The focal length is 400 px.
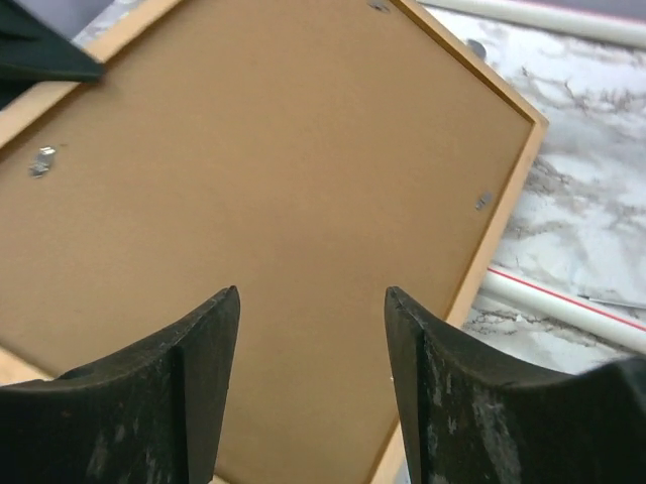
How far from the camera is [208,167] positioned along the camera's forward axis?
27.3 centimetres

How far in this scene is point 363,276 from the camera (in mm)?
300

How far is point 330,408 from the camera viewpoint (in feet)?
0.87

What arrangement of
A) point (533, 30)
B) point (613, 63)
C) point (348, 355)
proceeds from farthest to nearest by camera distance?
point (533, 30) → point (613, 63) → point (348, 355)

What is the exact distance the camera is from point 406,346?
0.11 metres

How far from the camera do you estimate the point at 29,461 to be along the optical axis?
50 mm

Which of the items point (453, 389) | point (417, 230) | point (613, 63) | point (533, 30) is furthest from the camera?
point (533, 30)

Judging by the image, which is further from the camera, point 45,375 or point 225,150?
point 225,150

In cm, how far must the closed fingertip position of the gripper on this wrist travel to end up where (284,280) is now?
12.9

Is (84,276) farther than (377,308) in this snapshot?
No

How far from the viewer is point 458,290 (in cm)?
32.6

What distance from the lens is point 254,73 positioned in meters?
0.30

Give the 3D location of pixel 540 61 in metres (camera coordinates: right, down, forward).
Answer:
(0.269, -0.231, 0.490)

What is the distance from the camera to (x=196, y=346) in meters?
0.10

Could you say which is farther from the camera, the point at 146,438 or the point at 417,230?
the point at 417,230

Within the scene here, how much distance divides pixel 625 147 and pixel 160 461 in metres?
0.52

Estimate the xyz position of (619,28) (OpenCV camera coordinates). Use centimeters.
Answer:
(35.6, -26.3, 47.6)

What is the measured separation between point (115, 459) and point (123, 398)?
0.01m

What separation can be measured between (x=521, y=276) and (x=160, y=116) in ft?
1.10

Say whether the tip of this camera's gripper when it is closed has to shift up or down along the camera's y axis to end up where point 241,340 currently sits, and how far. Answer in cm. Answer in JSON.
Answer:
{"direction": "down", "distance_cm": 4.2}

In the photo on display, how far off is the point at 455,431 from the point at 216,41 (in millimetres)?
314

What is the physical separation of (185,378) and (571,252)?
392 mm

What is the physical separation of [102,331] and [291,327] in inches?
4.49

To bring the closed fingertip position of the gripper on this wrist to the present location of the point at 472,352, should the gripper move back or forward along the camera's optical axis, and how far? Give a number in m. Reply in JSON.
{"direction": "back", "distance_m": 0.065}

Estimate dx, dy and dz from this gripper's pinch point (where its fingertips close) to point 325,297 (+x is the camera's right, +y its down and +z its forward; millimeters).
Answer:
(5, 19, 135)

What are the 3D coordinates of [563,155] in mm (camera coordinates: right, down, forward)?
(258, -97, 426)

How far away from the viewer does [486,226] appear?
1.168 feet
